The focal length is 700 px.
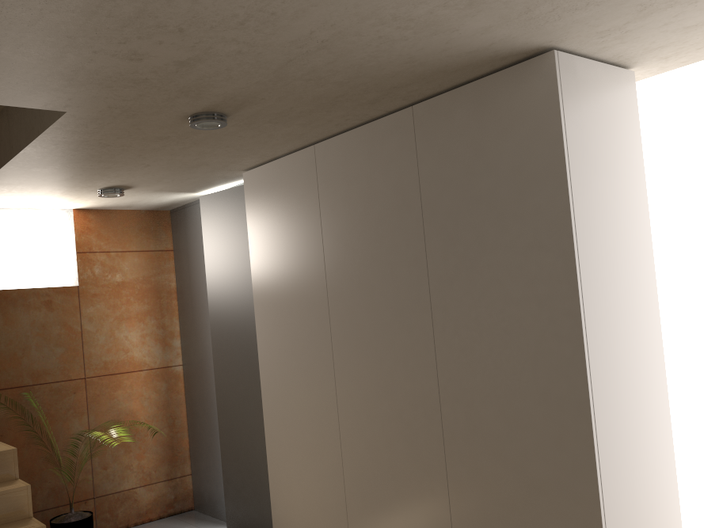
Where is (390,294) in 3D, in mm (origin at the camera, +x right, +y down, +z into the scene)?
(192, 156, 3530)

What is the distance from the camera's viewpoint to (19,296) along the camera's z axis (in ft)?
16.9

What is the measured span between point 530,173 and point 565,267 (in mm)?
412

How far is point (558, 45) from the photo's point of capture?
2.75 m

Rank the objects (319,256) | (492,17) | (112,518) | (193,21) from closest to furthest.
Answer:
(193,21)
(492,17)
(319,256)
(112,518)

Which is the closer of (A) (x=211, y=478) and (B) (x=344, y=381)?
(B) (x=344, y=381)

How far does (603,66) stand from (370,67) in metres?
1.00

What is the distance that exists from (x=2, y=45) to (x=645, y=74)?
2.65 metres

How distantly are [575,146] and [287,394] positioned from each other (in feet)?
7.69

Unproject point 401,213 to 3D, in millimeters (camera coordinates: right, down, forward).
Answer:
(245, -248, 3445)

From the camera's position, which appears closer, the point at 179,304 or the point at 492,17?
the point at 492,17

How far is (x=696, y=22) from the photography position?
263cm

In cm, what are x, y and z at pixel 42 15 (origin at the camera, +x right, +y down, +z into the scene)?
(-91, -73, 210)

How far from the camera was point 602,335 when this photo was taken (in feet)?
9.07

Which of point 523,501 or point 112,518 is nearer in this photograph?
point 523,501

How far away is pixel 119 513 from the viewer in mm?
5452

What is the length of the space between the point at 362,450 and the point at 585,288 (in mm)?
1609

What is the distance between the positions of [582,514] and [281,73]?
209 centimetres

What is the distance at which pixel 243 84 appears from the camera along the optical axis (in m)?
2.88

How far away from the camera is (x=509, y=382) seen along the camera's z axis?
296 centimetres

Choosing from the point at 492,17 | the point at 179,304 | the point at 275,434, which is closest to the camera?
the point at 492,17

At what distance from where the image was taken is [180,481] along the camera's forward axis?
579cm

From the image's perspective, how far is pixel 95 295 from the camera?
5514mm
